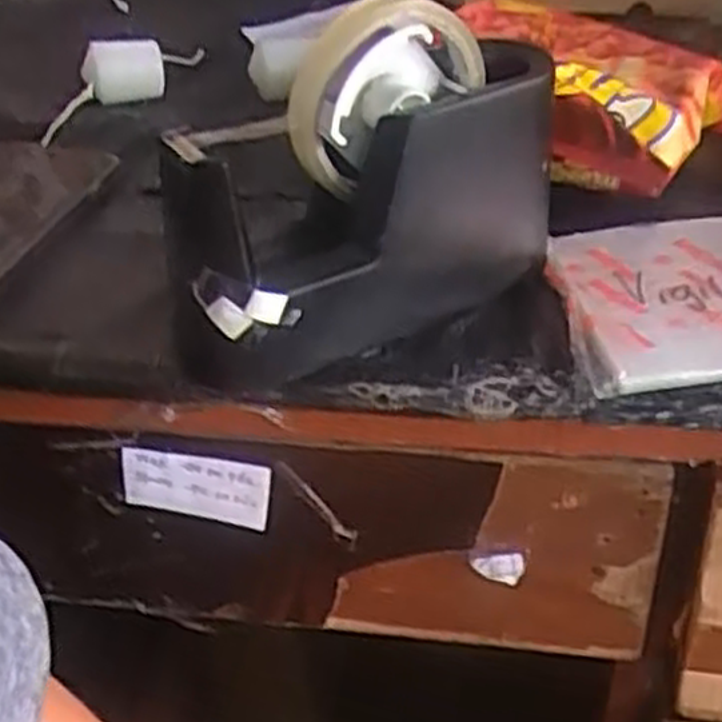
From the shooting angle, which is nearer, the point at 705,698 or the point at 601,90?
the point at 705,698

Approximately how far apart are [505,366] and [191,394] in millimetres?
133

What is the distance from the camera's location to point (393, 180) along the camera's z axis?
413 millimetres

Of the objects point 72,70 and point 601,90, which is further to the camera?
point 72,70

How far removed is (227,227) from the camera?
1.251 ft

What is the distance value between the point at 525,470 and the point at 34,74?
43.0 cm

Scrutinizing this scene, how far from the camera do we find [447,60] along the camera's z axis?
0.422m

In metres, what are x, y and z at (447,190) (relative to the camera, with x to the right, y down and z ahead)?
(0.037, -0.073, 0.435)

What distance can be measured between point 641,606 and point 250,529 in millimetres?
184

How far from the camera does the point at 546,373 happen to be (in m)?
0.425

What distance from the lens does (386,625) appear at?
19.38 inches

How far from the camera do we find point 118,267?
0.500 m

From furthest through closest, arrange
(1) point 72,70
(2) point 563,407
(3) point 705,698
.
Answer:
(1) point 72,70 > (3) point 705,698 > (2) point 563,407

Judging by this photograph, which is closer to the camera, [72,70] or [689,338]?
[689,338]

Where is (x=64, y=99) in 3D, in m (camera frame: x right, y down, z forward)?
(-0.182, -0.161, 0.628)

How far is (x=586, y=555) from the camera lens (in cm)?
45.7

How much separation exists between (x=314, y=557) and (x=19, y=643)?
0.180 m

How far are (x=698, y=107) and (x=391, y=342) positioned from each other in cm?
23.5

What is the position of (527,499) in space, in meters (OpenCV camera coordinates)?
(0.074, 0.061, 0.448)

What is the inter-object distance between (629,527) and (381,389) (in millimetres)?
128

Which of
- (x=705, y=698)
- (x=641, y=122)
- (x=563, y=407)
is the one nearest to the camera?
(x=563, y=407)

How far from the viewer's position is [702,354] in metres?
0.422

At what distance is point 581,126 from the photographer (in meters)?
0.469
